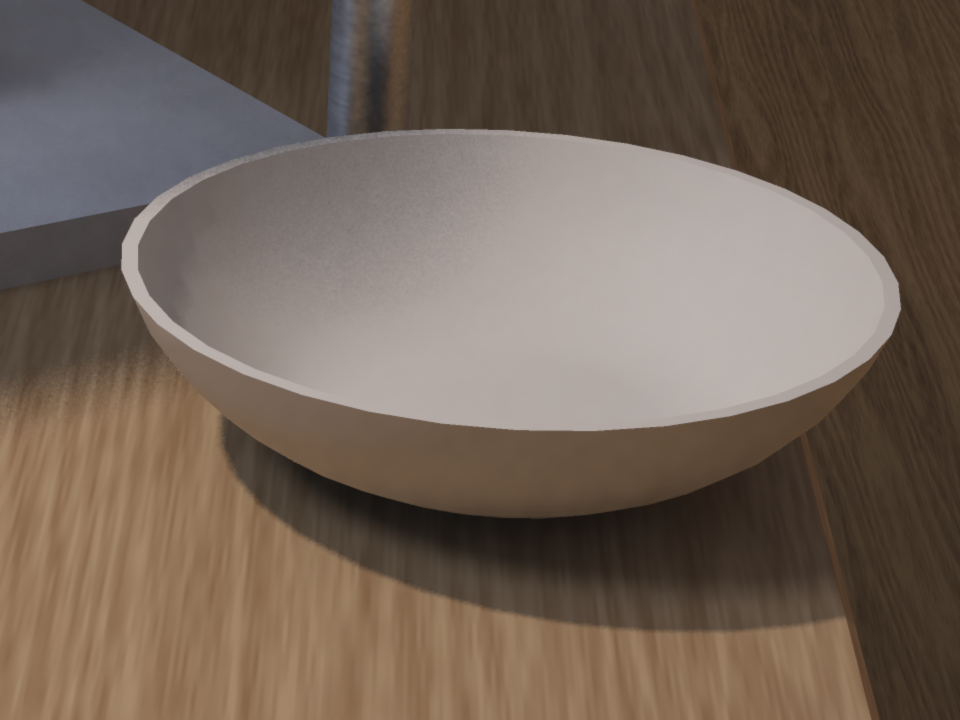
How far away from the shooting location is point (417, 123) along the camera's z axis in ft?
2.510

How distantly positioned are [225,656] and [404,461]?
0.149 feet

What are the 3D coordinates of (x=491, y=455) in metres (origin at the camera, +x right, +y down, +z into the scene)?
(0.002, 0.016, 0.530)

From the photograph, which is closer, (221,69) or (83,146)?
(83,146)

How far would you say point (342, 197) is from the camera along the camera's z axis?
0.645 m

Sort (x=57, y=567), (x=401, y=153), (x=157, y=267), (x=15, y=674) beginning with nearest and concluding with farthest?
(x=15, y=674) → (x=57, y=567) → (x=157, y=267) → (x=401, y=153)

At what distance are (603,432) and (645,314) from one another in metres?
0.115

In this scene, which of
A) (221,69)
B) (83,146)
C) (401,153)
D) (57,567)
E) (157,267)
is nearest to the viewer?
(57,567)

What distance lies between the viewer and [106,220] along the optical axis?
667 millimetres

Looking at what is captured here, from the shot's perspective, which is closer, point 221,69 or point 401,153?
point 401,153

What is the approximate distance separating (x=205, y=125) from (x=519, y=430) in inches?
8.49

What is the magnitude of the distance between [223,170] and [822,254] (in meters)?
0.120

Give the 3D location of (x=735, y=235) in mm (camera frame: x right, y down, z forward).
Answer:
(52, -25, 638)

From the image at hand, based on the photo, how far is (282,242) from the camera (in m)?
0.635

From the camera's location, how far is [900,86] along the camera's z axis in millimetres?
2682

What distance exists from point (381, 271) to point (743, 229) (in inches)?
2.92

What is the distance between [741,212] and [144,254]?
12.6 cm

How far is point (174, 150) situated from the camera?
702 mm

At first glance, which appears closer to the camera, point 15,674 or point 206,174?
point 15,674

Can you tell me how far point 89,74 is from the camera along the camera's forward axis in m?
0.746

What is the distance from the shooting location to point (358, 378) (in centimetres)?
61.7

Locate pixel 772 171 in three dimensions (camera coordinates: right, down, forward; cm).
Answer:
(23.0, -14.8, 247.4)

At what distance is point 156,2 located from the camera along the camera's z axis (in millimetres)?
840
